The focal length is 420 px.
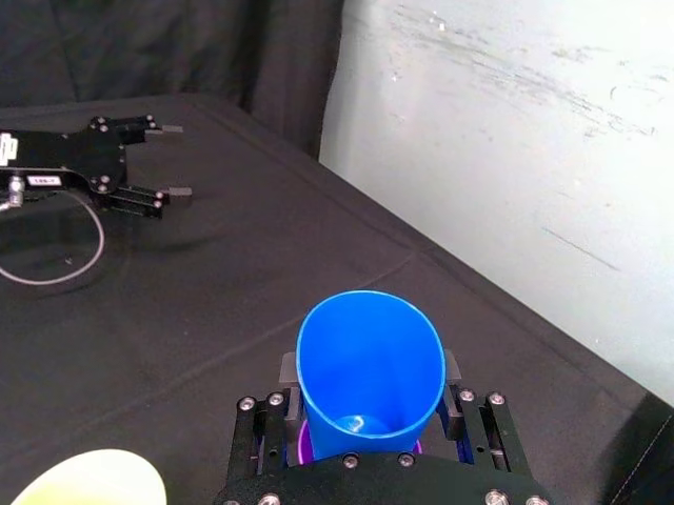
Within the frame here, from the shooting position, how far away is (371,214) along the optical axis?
0.541m

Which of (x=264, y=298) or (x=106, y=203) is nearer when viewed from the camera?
(x=106, y=203)

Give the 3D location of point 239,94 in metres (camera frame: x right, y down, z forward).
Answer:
(-0.207, -0.337, 0.843)

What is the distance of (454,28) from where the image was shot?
68.3cm

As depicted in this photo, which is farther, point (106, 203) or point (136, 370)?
point (106, 203)

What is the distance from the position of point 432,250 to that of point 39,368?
0.394 meters

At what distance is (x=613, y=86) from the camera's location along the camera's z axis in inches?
20.98

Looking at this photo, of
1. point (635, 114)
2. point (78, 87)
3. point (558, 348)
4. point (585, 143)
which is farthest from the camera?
point (78, 87)

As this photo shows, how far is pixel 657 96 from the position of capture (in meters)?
0.501

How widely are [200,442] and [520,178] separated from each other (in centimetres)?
60.9

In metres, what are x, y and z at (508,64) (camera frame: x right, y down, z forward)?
(0.257, -0.299, 0.632)

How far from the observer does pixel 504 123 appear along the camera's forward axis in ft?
2.181

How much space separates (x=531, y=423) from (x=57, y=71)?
805 millimetres

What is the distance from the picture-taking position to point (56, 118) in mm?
634

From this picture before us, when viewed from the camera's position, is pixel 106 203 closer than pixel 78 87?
Yes

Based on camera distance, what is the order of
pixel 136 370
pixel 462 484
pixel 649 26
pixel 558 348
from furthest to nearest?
1. pixel 649 26
2. pixel 558 348
3. pixel 136 370
4. pixel 462 484

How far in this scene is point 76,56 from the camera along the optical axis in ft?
2.141

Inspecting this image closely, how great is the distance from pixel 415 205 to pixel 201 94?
480 millimetres

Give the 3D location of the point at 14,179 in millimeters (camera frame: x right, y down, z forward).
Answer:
(-252, -62, 316)

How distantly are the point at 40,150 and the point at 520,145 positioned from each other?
0.626m

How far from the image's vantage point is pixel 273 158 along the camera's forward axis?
2.061 feet

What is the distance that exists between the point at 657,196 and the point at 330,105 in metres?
0.697

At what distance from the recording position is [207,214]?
491 millimetres
